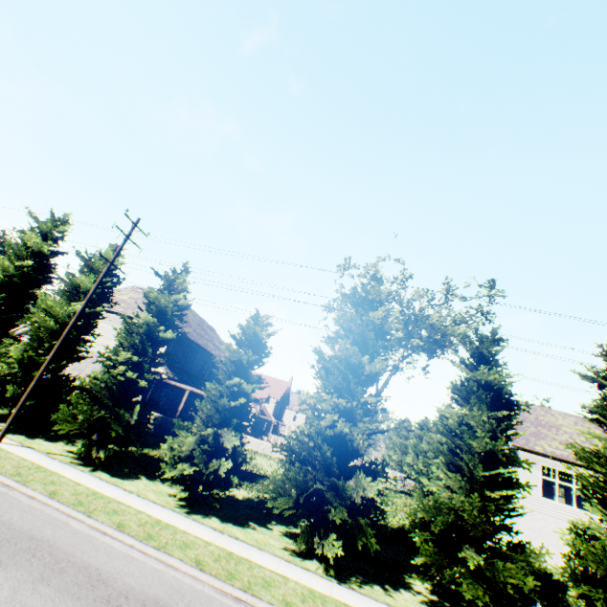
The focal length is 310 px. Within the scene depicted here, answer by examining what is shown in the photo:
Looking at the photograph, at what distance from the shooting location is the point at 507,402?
12406 millimetres

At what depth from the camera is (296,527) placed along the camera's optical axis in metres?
14.5

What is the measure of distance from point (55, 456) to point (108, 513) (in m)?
6.32

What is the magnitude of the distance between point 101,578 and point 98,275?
615 inches

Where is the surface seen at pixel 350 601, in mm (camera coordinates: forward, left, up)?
(9073, -1410, -8865)

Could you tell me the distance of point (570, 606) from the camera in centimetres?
1284

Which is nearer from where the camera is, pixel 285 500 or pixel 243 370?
pixel 285 500

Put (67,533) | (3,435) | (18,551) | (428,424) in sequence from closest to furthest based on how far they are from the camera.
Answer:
(18,551)
(67,533)
(3,435)
(428,424)

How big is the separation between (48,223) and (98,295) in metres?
6.61

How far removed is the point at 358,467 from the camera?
12.8 metres

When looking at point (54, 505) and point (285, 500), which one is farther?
point (285, 500)

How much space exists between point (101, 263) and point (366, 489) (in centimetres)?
1895

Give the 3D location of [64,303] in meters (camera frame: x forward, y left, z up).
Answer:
(16.94, 13.16, -0.08)

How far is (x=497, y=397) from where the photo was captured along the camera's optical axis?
497 inches

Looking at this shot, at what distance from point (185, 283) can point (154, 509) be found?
425 inches

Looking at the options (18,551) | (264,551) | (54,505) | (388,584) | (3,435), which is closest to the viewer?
(18,551)

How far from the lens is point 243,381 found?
14276 mm

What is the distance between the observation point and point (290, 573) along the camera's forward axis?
380 inches

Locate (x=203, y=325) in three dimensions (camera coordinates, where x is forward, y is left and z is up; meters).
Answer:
(34.61, 11.26, -2.65)

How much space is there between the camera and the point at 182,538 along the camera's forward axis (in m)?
9.56

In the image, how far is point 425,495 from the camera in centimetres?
1212

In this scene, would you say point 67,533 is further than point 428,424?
No

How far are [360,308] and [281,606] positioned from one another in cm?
1028
